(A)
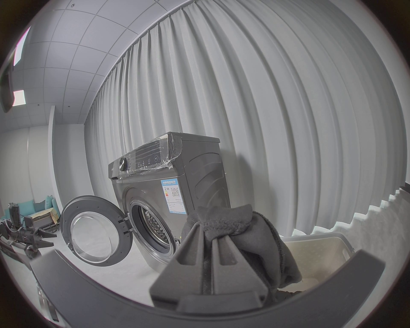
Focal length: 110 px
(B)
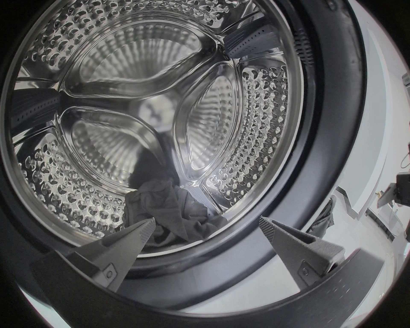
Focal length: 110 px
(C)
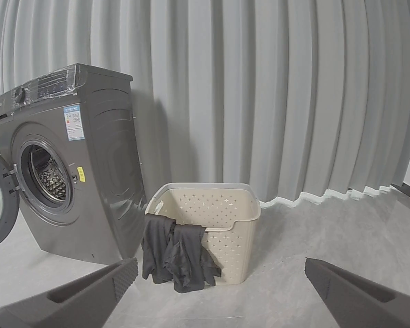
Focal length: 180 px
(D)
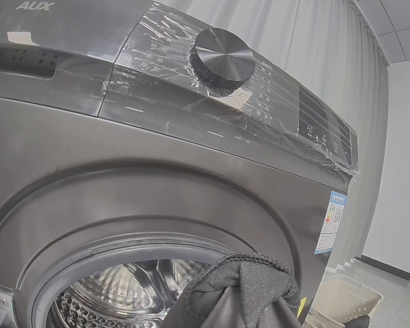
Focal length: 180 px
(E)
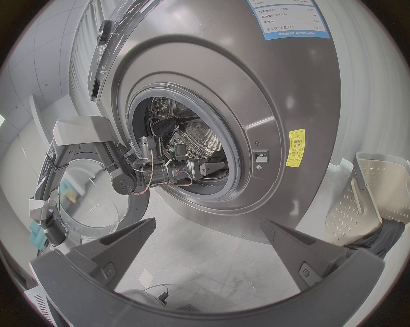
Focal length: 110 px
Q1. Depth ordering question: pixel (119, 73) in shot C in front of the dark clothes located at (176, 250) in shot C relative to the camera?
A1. no

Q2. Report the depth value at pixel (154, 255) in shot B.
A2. About 10.4 centimeters.

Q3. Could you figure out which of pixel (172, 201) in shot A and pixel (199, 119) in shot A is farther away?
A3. Pixel (199, 119) in shot A lies farther out.

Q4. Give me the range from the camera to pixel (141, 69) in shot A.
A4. It's 103.4 centimeters away.

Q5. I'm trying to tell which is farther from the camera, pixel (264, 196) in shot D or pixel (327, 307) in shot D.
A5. Pixel (327, 307) in shot D is deeper.

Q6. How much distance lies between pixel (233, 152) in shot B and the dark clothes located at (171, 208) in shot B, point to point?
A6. Best guess: 25.3 centimeters.

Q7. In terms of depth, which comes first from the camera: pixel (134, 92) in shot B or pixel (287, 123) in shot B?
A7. Pixel (287, 123) in shot B.

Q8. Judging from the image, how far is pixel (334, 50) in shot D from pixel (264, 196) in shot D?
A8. About 156.3 centimeters.

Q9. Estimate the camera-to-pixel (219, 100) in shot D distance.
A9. Maybe 15.3 centimeters.

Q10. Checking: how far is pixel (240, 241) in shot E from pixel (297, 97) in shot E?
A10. It's about 56.3 centimeters.

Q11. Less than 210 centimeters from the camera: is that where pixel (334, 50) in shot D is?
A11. yes

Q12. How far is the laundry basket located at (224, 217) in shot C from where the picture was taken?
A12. Around 78.4 centimeters.

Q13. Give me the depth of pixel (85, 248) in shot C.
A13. Somewhere near 69.3 centimeters.

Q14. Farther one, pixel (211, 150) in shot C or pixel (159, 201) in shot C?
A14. Pixel (211, 150) in shot C is the farther one.

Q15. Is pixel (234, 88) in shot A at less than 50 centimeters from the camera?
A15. no

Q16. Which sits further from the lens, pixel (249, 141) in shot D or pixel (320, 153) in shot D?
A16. Pixel (320, 153) in shot D.

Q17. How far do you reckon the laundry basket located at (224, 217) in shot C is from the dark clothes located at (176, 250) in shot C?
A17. roughly 32.9 centimeters

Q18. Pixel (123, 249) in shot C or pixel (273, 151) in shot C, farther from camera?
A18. Pixel (273, 151) in shot C is farther.

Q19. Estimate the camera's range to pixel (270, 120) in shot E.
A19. Depth: 11.3 centimeters.

